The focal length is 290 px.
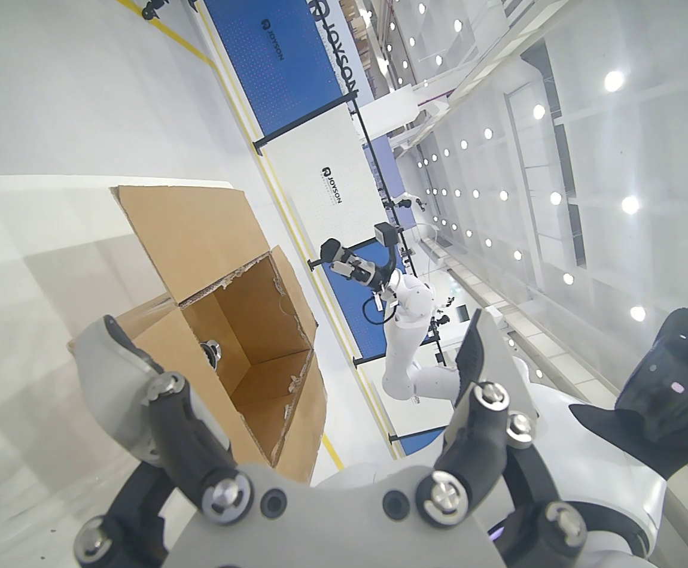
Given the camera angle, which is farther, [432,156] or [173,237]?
[432,156]

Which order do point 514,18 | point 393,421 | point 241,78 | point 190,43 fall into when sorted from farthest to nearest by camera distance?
point 514,18 → point 393,421 → point 241,78 → point 190,43

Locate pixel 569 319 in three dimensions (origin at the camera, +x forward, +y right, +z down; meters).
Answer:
(5.500, 4.397, 0.681)

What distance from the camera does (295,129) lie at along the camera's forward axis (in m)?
3.010

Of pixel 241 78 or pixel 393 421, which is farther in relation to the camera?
pixel 393 421

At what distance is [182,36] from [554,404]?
11.219 ft

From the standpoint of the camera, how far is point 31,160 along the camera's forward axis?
2.959 ft

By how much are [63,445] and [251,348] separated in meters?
0.389

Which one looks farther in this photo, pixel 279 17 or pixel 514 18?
pixel 514 18

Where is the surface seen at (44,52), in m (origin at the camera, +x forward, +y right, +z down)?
(1.047, -1.229, -0.960)

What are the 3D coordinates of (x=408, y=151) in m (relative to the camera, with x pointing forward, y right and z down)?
(7.657, 1.674, -3.454)

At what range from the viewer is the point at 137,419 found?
7.7 centimetres

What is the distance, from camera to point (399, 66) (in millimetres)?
7022

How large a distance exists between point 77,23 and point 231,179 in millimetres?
1228

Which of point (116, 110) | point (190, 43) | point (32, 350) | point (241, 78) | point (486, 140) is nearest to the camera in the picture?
point (32, 350)

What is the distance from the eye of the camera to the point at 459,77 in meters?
5.538

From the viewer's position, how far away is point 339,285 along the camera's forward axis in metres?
3.509

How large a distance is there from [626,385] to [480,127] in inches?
290.63

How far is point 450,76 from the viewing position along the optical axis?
5543 mm

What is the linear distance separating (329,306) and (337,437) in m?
1.565

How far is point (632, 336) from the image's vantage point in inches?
174.63

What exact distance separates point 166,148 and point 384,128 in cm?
454.9

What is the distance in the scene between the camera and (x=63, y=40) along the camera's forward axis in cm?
115.6
